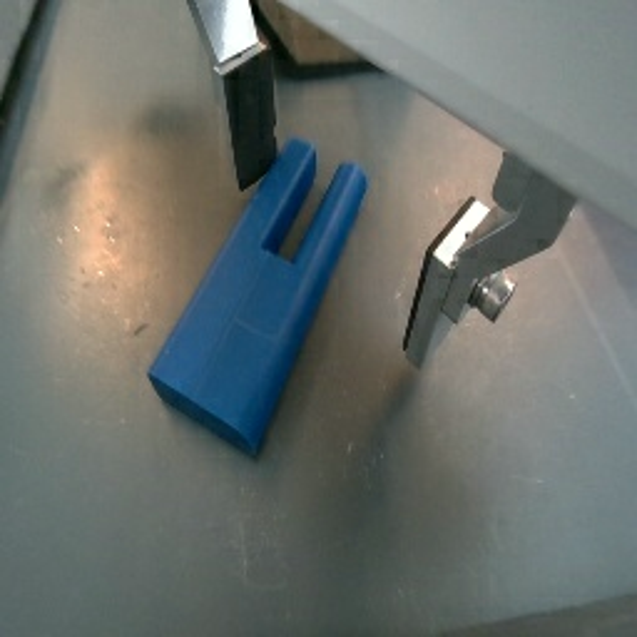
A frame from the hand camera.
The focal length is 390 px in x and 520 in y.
The z-distance from the camera to the spot at (493, 274) is nine centimetres.
The z-distance from the camera to the spot at (501, 334) is fifteen centimetres.
The z-distance from the camera to the spot at (205, 245) is sixteen centimetres.
